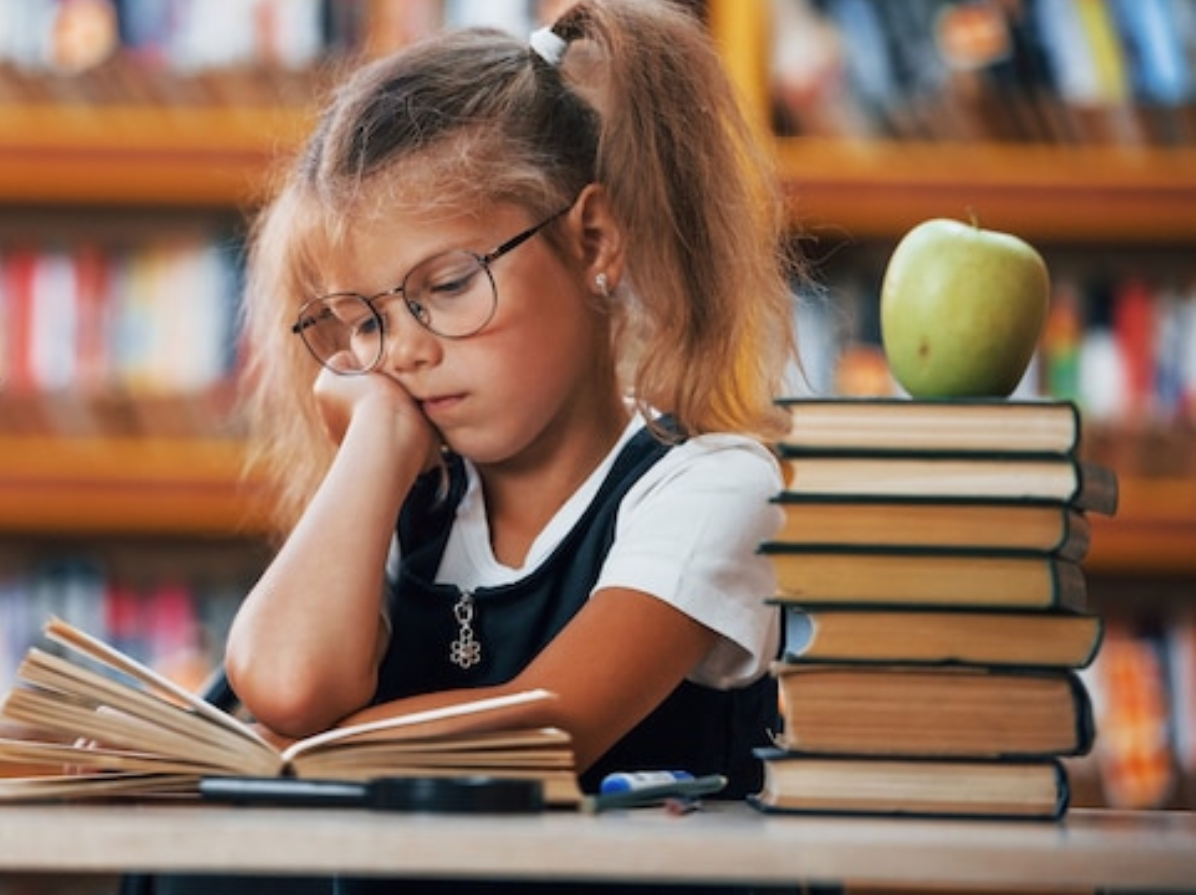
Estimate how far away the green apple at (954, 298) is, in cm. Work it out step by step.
Edge pixels: (951, 219), (951, 399)
Real size ≈ 8.9 cm
Apparent size = 399 - 219 = 180 px
Focal length ≈ 4310 px
Depth = focal length × real size / apparent size = 4310 × 8.9 / 180 = 213.1 cm
